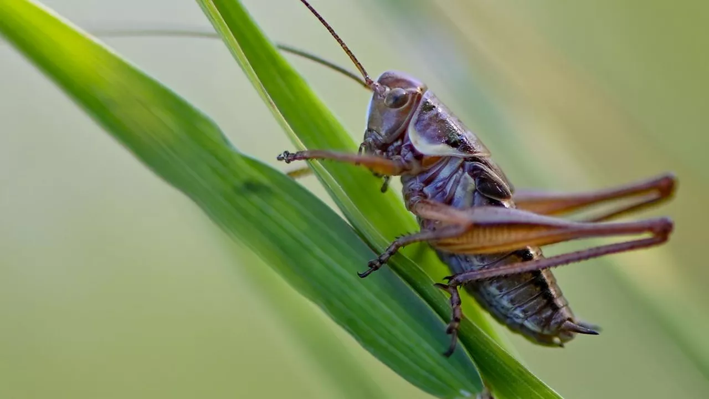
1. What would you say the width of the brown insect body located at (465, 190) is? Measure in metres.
I'd say 0.005 m.
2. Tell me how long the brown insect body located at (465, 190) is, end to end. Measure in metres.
Roughly 0.016 m.
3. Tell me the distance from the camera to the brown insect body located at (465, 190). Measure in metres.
Its depth is about 0.027 m.
